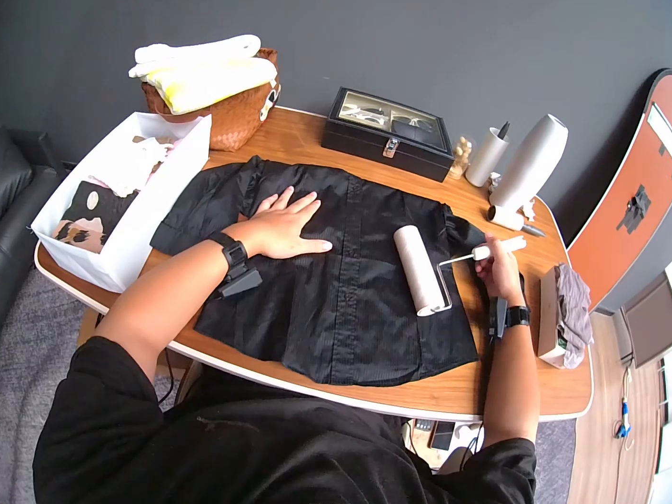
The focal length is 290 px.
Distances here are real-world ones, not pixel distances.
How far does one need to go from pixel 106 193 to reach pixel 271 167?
1.109 ft

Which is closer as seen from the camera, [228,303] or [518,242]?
[228,303]

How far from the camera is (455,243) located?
0.56 m

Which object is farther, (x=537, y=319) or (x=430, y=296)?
(x=537, y=319)

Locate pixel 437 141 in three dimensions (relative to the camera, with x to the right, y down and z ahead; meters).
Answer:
(0.281, -0.294, 0.723)

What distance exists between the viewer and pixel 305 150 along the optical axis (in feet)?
2.17

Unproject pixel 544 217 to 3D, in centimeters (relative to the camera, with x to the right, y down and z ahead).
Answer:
(65.9, -10.0, 74.3)

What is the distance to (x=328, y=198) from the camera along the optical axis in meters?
0.58

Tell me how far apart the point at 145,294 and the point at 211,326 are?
0.368ft

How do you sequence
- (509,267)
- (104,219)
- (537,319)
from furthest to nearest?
(537,319), (509,267), (104,219)

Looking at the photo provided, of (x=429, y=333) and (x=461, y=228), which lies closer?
(x=429, y=333)

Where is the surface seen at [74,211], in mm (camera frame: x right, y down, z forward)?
(-455, -68, 355)

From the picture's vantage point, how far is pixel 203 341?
369 millimetres

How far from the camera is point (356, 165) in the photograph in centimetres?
65.4

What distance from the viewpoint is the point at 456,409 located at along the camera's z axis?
385mm

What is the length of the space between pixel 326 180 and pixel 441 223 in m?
0.26

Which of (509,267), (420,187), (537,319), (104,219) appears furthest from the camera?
(420,187)

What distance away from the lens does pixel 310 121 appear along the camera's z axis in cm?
75.2

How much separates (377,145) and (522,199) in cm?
44.8

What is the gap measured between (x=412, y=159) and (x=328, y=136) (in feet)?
0.71

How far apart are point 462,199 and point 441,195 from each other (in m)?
0.07

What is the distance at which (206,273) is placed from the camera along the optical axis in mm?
369

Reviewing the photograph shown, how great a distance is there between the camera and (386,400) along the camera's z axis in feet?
1.23
